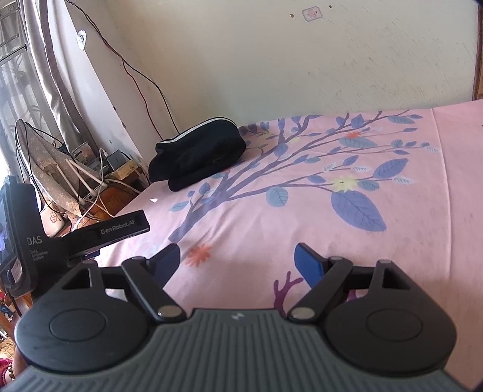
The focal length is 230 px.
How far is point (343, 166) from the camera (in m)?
0.249
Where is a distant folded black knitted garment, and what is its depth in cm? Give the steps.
Pixel: (199, 154)
Endpoints: (149, 175), (240, 133)
Apparent span = sqrt((240 - 149)^2 + (175 - 133)^2) = 100 px
True span: about 19.6 cm
Distance from the camera = focal length * true span / apparent span = 230 * 19.6 / 100 = 45.1 cm
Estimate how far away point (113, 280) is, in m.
0.077
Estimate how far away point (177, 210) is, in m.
0.349
